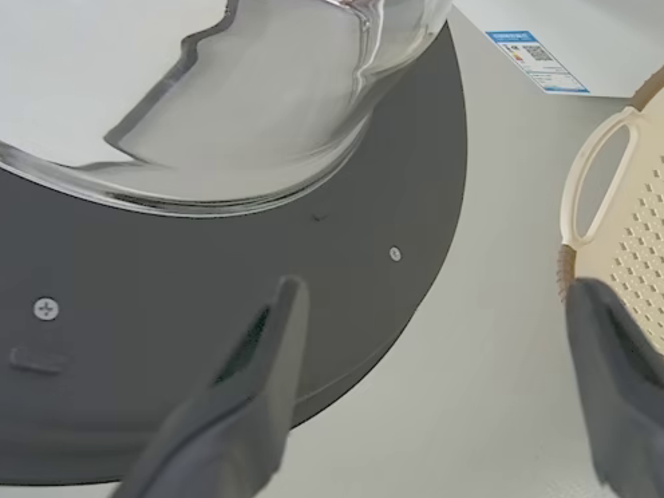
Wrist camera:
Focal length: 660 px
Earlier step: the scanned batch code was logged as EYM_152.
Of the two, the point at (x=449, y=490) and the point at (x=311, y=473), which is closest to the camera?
The point at (x=449, y=490), I think.
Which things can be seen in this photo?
Gripper fingers, shiny metal object, dark round base, perforated cream item, printed label, pale surface
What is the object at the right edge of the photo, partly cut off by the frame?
It is a cream-coloured plastic item with a looped handle and many small holes, like a basket or strainer.
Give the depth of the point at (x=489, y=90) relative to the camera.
The point at (x=489, y=90) sits about 80.9 cm away.
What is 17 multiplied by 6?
102
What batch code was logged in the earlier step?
The batch code logged was EYM_152.
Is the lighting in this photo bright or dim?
Fairly bright
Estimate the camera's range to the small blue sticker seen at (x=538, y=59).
The depth is 62.5 cm.
